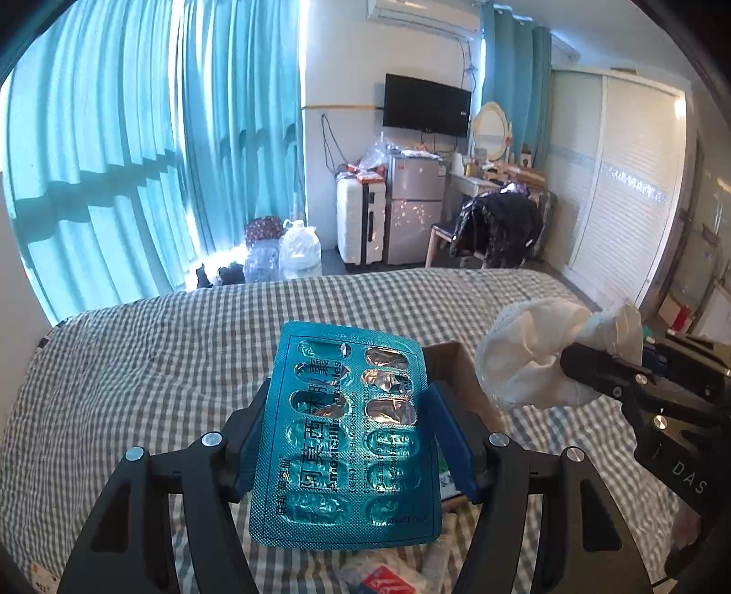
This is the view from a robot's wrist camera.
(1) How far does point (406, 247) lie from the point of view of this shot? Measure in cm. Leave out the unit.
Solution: 198.1
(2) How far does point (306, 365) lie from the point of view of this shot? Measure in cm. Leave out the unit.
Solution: 10.8
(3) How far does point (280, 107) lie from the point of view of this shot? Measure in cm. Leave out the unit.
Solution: 159.2
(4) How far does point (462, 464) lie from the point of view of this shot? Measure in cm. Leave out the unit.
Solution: 7.1
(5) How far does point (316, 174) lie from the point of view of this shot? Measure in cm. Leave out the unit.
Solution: 188.6
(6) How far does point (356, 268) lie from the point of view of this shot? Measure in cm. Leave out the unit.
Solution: 198.0
